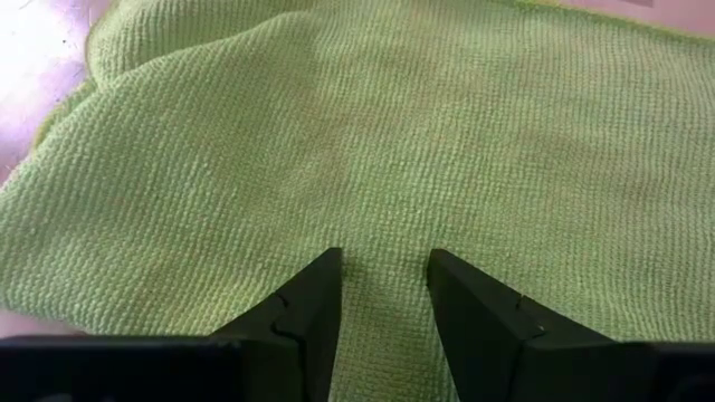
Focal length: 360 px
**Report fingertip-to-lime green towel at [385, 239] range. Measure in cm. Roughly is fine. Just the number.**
1

